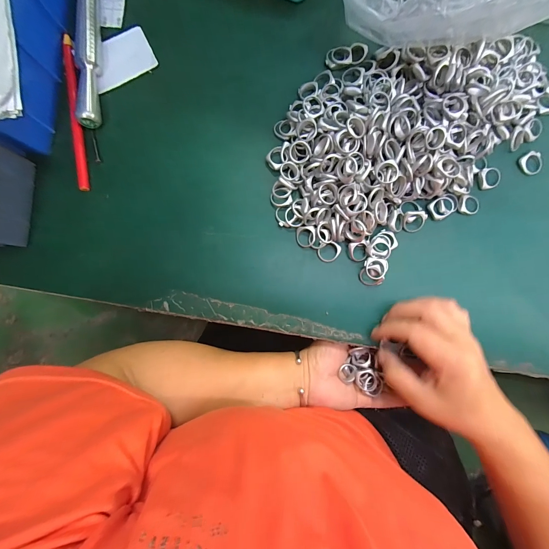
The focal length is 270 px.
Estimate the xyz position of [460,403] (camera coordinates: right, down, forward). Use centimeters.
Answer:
(14.9, 10.3, 21.7)

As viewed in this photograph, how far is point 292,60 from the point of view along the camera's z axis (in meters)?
0.294

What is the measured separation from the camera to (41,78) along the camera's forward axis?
261 mm

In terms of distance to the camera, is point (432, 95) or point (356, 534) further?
point (432, 95)

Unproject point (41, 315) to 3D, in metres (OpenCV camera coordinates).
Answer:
(-0.871, 0.154, 1.012)

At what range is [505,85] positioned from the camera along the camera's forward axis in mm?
269

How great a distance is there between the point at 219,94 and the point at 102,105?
12.3 cm

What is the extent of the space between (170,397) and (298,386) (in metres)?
0.125

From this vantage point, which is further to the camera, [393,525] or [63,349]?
[63,349]

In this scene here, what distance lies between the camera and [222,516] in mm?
131

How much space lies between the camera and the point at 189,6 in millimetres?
296

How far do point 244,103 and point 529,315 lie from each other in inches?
14.76

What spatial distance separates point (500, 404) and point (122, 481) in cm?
28.0

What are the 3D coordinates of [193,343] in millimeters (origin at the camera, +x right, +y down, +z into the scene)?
(-82, 70, 275)

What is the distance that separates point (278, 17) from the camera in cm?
29.5

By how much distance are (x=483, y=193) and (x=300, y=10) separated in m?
0.279

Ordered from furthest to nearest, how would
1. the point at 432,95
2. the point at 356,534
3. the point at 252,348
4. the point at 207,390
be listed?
1. the point at 252,348
2. the point at 432,95
3. the point at 207,390
4. the point at 356,534

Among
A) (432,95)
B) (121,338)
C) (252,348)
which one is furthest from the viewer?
(121,338)

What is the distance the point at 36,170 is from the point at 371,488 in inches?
16.67

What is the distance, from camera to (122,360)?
234 millimetres

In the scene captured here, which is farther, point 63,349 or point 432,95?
point 63,349

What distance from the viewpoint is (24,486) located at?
11.3 cm

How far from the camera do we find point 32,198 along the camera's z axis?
0.917ft
